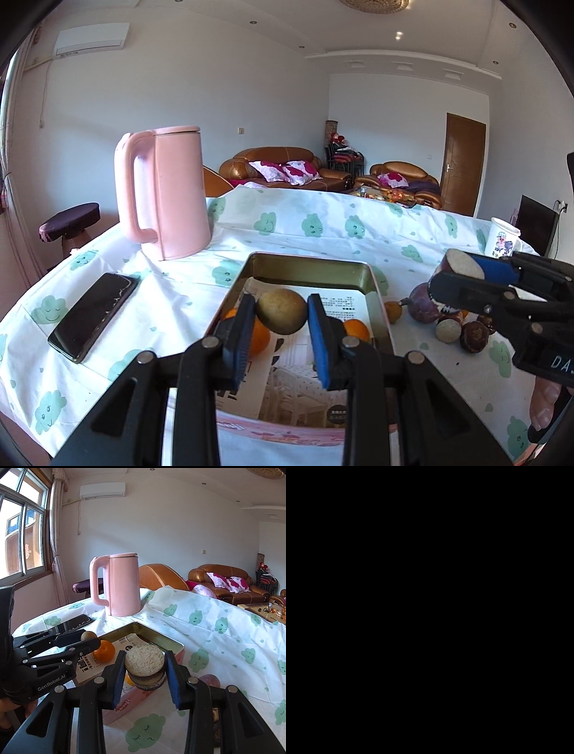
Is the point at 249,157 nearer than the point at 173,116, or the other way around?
the point at 173,116

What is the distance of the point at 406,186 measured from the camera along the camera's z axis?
3.072 metres

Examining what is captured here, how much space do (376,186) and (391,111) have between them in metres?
1.885

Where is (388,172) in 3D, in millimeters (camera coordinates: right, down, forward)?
(1948, -1327, 3486)

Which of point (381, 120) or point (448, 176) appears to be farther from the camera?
point (381, 120)

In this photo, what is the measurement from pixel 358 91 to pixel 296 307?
5.041 m

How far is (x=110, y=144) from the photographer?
1.462 metres

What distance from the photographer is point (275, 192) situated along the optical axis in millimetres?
483

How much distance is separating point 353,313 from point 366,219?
278 millimetres

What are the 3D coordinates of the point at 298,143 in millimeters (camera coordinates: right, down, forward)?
(322, -1851, 3682)

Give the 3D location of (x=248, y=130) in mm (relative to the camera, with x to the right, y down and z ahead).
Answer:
(-449, -1621, 2779)

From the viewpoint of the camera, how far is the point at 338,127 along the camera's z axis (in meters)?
4.170

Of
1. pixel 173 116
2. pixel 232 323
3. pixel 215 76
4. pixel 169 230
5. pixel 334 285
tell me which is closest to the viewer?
pixel 232 323

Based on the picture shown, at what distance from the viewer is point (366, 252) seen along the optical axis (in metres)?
0.371

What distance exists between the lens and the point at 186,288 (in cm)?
26.3

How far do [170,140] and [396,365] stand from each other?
348 mm

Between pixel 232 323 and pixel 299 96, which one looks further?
pixel 299 96

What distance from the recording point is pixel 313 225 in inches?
17.74

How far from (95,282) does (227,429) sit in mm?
283

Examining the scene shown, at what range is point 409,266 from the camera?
335 mm

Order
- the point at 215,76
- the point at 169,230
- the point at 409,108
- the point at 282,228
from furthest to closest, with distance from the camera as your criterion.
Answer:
the point at 409,108 → the point at 215,76 → the point at 282,228 → the point at 169,230

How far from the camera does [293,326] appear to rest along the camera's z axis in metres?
0.108

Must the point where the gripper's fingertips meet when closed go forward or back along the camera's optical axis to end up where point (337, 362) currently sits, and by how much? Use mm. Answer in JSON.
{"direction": "back", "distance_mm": 61}

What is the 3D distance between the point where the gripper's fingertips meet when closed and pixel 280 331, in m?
0.023

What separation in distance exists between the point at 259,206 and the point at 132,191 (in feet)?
0.881

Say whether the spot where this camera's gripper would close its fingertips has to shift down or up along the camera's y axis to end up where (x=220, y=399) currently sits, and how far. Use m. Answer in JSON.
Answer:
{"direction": "down", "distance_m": 0.086}

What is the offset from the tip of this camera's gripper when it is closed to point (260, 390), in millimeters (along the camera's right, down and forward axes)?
(-17, 84, 20)
